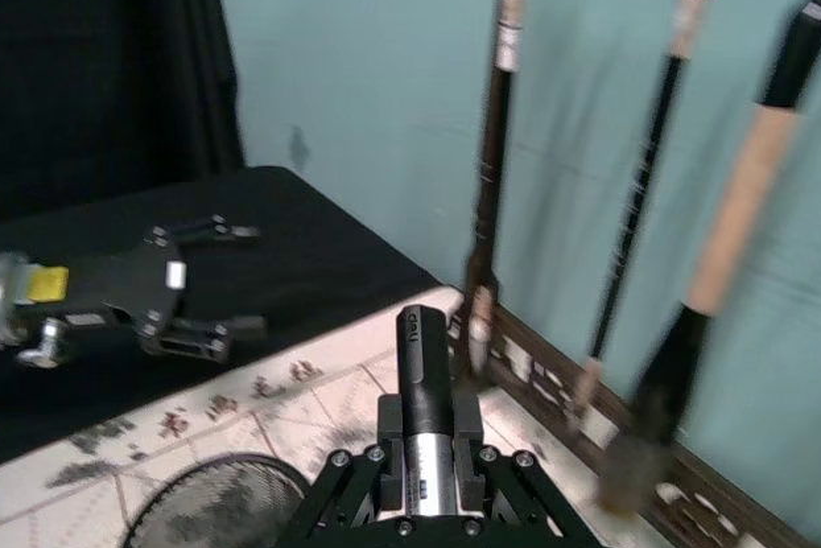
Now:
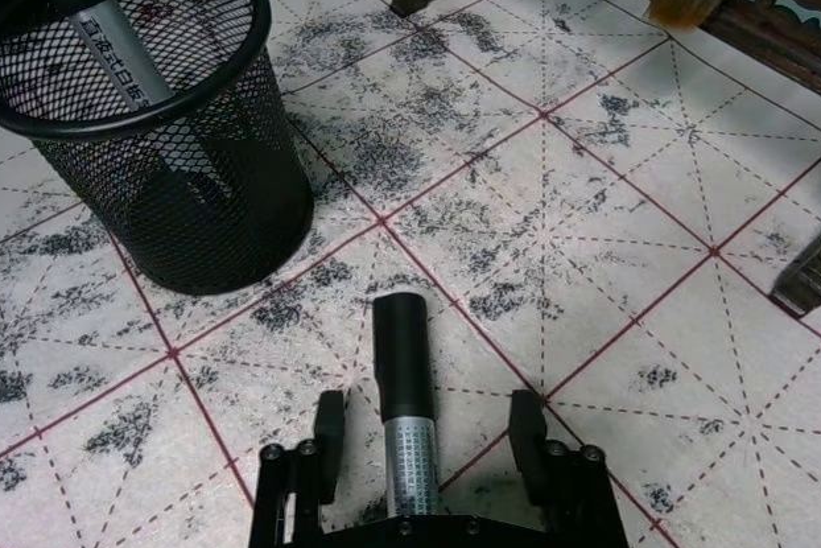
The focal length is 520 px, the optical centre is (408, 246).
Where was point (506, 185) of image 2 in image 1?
out of view
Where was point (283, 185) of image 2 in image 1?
out of view
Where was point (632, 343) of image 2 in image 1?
out of view
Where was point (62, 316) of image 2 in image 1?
out of view
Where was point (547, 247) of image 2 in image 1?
out of view
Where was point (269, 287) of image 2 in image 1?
out of view
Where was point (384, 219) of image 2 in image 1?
out of view
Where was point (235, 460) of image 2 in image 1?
out of view
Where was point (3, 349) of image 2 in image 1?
out of view
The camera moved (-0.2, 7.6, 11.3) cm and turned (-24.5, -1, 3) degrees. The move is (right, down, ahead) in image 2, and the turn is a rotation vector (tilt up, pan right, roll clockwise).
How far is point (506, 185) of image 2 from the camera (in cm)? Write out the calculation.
Same point in image 1: out of view, so can't triangulate
Estimated depth ~ 23.6 cm
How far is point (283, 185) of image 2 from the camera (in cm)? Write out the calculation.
Same point in image 1: out of view, so can't triangulate
Estimated depth ~ 20.1 cm
